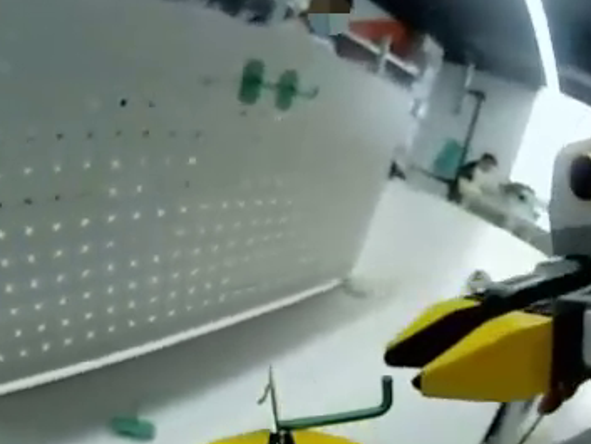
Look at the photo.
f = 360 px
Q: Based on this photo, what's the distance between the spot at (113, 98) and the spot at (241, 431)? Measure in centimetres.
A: About 33.7 centimetres, straight-line.
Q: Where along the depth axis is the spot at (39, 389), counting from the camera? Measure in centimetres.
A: Its depth is about 27.2 centimetres.
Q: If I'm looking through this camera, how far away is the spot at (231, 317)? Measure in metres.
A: Around 0.478 metres.
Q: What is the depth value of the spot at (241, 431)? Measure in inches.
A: Looks like 12.5 inches.
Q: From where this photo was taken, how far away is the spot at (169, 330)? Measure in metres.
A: Its depth is about 0.402 metres.
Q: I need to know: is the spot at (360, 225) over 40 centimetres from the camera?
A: Yes
